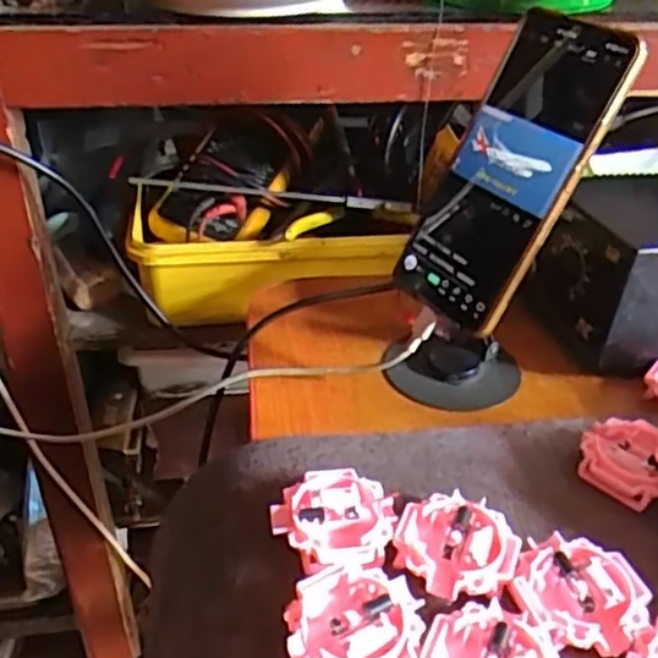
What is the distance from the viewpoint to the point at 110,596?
0.740 m

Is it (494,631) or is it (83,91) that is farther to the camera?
(83,91)

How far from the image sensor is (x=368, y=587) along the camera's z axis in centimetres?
31.1

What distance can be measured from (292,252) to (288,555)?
292mm

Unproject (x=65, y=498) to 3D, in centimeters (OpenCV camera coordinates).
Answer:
(-22.8, 14.7, 65.3)

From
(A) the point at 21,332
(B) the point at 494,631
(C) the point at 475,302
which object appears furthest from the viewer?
(A) the point at 21,332

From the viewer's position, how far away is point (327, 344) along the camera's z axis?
19.33 inches

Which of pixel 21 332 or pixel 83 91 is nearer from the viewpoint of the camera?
pixel 83 91

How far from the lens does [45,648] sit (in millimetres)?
941

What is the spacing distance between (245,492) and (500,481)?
5.07 inches

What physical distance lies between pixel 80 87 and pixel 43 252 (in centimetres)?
12.8

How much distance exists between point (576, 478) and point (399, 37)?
0.955ft

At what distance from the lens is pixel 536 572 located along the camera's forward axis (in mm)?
323

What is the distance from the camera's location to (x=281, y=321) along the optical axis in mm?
498

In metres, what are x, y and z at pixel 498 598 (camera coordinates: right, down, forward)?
(0.070, 0.111, 0.312)

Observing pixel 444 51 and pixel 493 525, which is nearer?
pixel 493 525

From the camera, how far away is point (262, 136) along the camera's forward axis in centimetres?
65.1

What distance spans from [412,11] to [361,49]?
0.041 metres

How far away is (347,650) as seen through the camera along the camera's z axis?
11.26 inches

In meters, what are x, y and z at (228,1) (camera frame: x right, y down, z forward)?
(-0.059, -0.190, 0.438)

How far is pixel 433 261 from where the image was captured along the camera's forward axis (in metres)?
0.430

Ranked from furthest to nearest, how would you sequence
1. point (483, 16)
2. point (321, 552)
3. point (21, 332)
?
point (21, 332)
point (483, 16)
point (321, 552)

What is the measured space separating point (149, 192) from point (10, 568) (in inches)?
22.41
